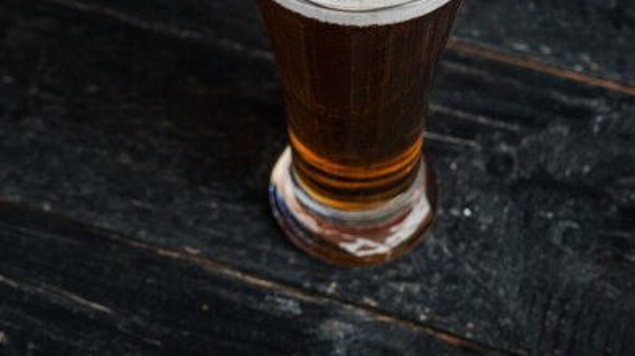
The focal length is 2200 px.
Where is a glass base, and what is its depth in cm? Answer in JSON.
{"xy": [353, 225], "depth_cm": 75.3}
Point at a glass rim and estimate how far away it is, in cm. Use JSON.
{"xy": [397, 5], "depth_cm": 62.6}
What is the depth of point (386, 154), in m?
0.71
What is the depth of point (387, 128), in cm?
69.7
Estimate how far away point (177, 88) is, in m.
0.80
